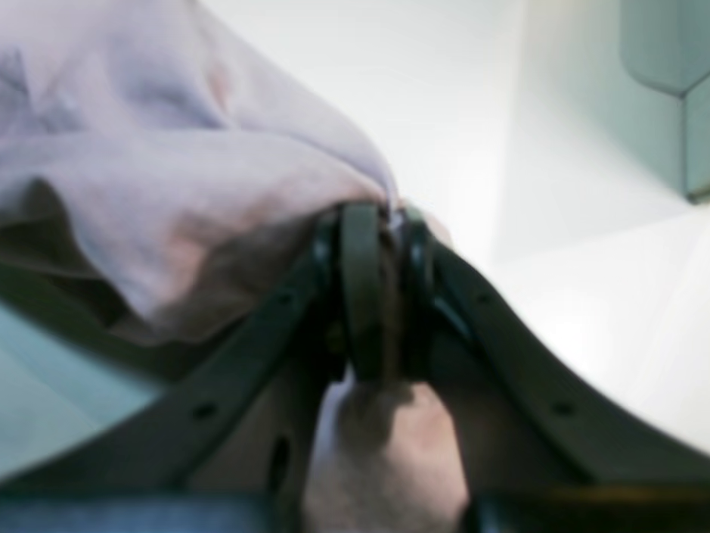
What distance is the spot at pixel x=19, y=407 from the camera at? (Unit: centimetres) Approx. 19.6 centimetres
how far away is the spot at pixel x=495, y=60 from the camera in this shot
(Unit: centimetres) Approx. 31.5 centimetres
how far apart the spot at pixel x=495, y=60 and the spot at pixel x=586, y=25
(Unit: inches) Approx. 4.1 inches
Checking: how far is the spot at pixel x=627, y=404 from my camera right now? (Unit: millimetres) Approx. 253 millimetres
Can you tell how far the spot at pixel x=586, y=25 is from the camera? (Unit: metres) Approx. 0.341 metres
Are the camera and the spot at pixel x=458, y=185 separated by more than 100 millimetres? Yep
